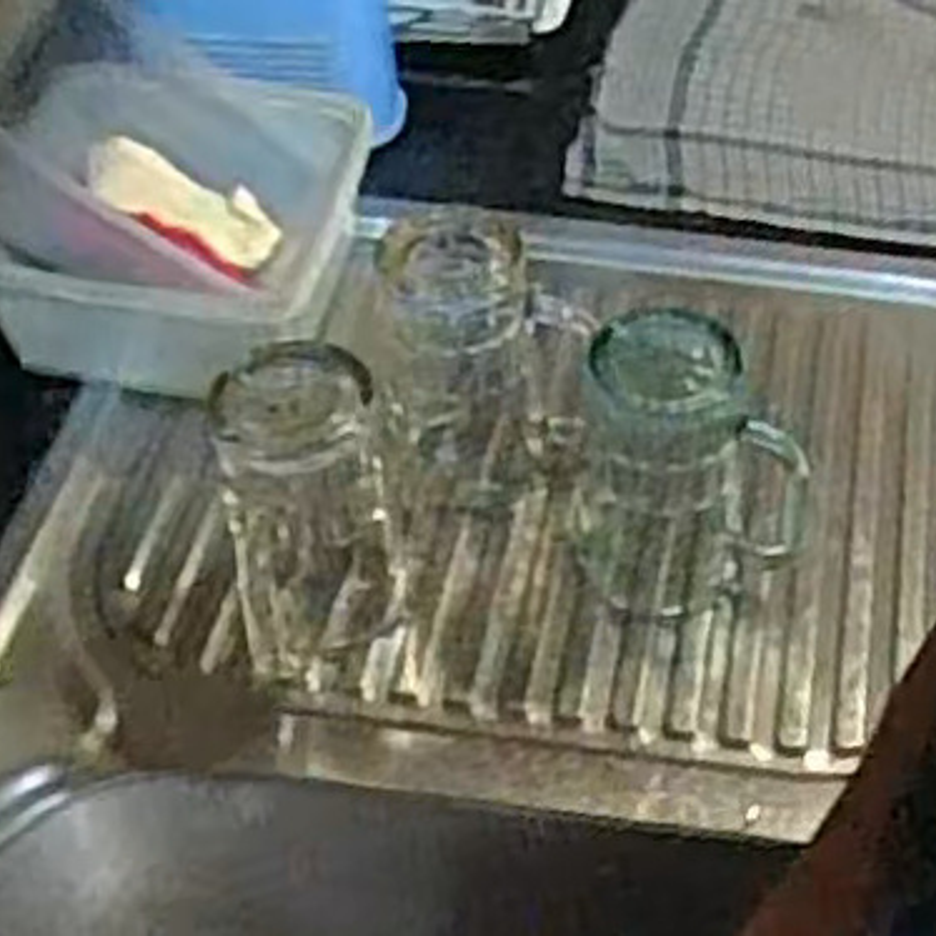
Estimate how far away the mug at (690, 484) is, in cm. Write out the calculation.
Opposite edges: (690, 308), (690, 620)
Real span ≈ 13.6 cm
Span in the image = 620 - 308 = 312 px
Focal length ≈ 1620 px
Depth = focal length × real span / span in the image = 1620 × 13.6 / 312 = 70.6 cm
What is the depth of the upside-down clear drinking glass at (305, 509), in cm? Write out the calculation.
Opposite edges: (280, 342), (330, 664)
Real span ≈ 13.6 cm
Span in the image = √((330 - 280)² + (664 - 342)²) = 326 px
Depth = focal length × real span / span in the image = 1620 × 13.6 / 326 = 67.6 cm
